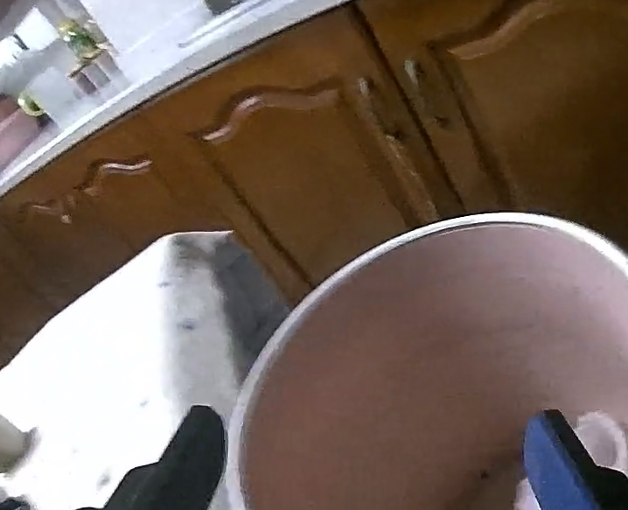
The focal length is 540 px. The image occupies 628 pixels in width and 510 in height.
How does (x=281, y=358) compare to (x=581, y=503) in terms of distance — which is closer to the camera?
(x=581, y=503)

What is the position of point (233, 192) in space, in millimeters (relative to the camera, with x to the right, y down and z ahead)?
(-145, -113, 962)

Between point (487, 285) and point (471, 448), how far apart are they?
0.447 ft

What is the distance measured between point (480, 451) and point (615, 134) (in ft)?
1.506

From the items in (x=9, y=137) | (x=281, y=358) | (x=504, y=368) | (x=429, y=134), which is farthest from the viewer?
(x=9, y=137)

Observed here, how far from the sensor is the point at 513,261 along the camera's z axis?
0.900 ft

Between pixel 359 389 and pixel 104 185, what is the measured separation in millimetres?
967

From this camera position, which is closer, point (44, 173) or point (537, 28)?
point (537, 28)

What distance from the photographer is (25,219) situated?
139.3 cm

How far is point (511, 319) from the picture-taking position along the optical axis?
0.999ft

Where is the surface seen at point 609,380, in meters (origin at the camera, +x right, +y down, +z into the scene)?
(0.170, 0.072, 0.272)

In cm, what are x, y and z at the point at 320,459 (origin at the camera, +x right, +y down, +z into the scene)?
(0.2, 11.4, 28.7)

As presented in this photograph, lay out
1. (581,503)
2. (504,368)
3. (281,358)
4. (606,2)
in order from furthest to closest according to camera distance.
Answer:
(606,2), (504,368), (281,358), (581,503)

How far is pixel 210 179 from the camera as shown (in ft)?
3.163

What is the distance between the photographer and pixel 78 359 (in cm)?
47.0

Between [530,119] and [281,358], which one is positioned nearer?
[281,358]

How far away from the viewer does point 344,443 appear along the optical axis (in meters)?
0.304

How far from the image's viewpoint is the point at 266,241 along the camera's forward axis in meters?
1.026

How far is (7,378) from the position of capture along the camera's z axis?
1.829 ft

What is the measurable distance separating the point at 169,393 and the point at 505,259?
23.3 cm

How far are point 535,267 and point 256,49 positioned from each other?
1.891ft

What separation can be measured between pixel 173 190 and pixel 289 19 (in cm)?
48.3

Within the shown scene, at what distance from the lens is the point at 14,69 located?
1.841 meters
